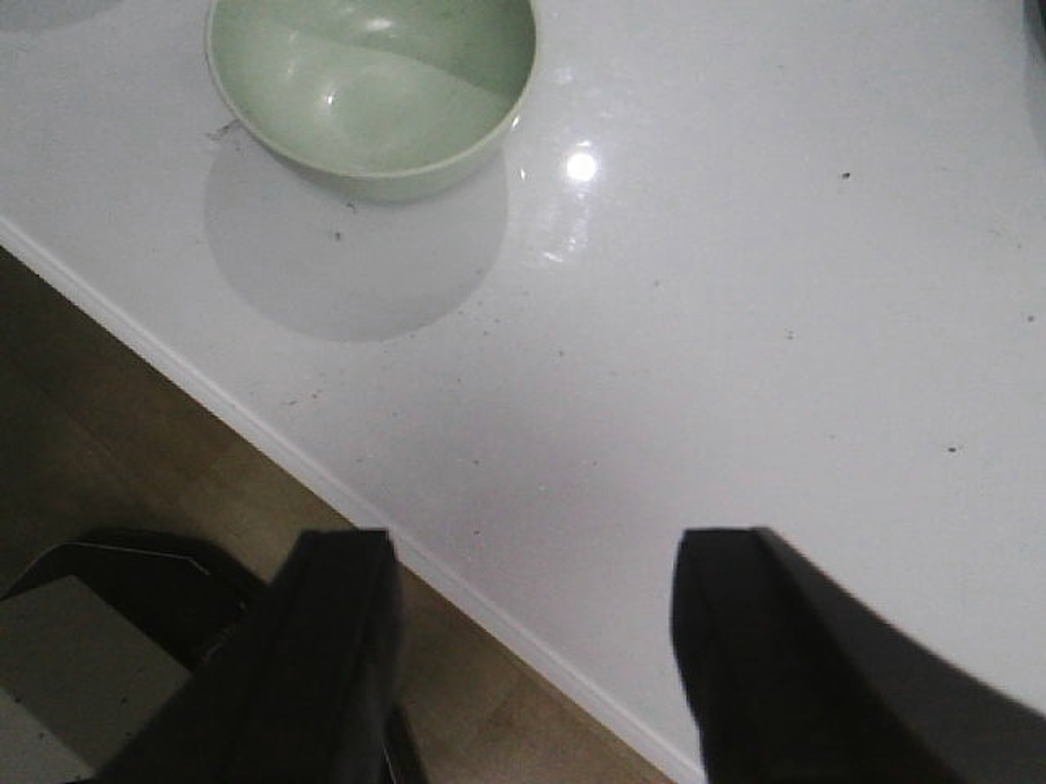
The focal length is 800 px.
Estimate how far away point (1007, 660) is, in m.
0.330
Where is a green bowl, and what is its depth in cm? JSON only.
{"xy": [389, 97], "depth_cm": 38.2}
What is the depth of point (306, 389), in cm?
34.2
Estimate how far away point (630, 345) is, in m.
0.358
